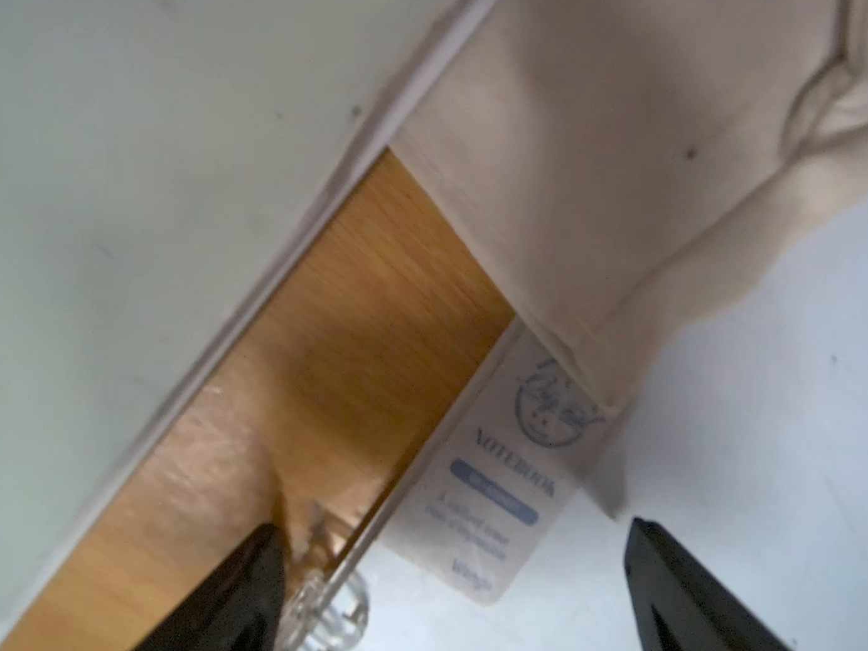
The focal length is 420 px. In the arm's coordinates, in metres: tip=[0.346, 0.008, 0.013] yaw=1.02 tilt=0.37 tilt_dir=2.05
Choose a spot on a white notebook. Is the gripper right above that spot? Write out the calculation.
White notebook: at (842, 378)
Where the gripper would land: (444, 529)
Error right in the image ≈ 0.098 m
Error up in the image ≈ 0.031 m
Image right, in the arm's axes = (cos(yaw), sin(yaw)) = (cos(1.02), sin(1.02)) = (0.523, 0.852)
Image up, in the arm's axes = (-sin(yaw), cos(yaw)) = (-0.852, 0.523)
Move = error right · image right + error up · image up = 0.098 · (0.523, 0.852) + 0.031 · (-0.852, 0.523) = (0.025, 0.100) m
Target = tip + move = (0.346, 0.008) + (0.025, 0.100) = (0.371, 0.108) m
Length of the move = √(0.025² + 0.100²) = 0.103 m
Lined up (within 0.02 m)? 0.103 ≥ 0.02, so no
